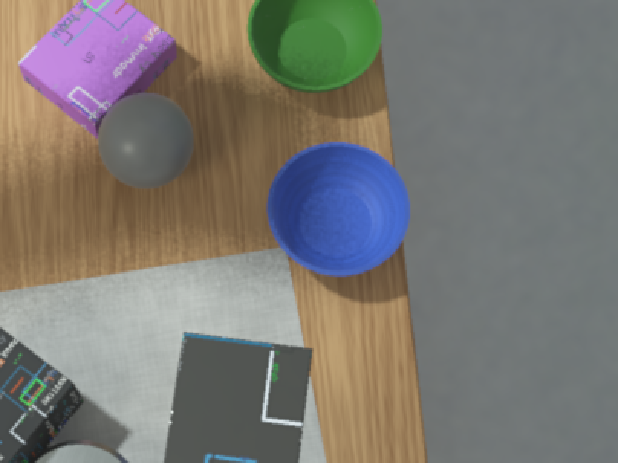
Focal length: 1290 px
the bowl seen at (338, 208) ↔ pixel (580, 34) distance (centimeters): 123.9
dist the ball seen at (146, 141) to pixel (48, 236) (centimeters): 10.7
estimated 3D distance, pixel (367, 20) to pixel (61, 25) (centimeters): 22.1
